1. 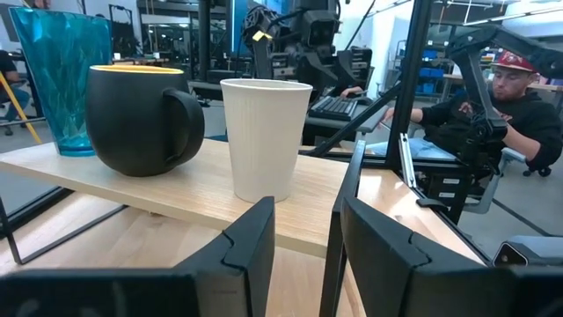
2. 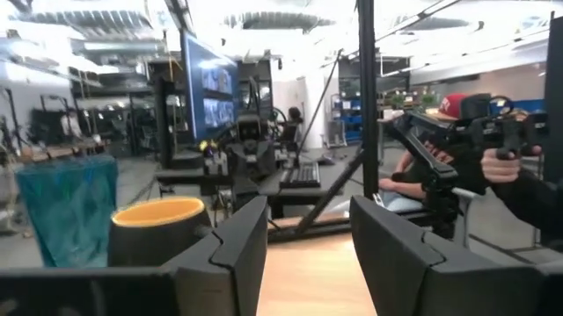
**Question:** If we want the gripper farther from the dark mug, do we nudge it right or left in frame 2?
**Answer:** right

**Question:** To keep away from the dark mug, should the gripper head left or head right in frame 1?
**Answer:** right

